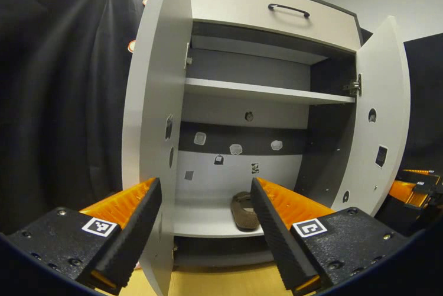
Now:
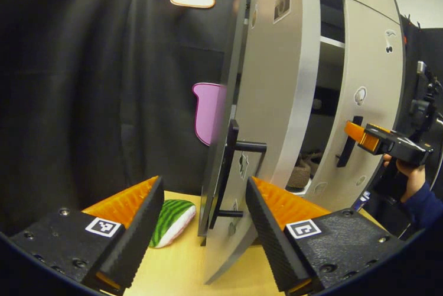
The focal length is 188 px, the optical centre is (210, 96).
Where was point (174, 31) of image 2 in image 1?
hidden
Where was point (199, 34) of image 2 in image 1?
hidden
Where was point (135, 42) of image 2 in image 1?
[97, 90]
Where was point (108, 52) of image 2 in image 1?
[72, 101]
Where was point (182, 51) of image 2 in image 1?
hidden
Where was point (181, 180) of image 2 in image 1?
hidden
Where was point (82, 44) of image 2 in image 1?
[46, 95]
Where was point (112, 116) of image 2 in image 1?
[79, 159]
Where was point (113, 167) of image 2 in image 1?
[84, 203]
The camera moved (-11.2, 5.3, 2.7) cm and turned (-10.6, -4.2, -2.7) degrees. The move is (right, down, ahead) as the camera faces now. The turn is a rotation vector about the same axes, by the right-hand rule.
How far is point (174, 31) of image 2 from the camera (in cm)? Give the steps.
Same point in image 1: hidden, so can't triangulate
Depth ≈ 65.1 cm
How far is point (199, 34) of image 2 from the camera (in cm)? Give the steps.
Same point in image 1: hidden, so can't triangulate
Depth ≈ 65.4 cm
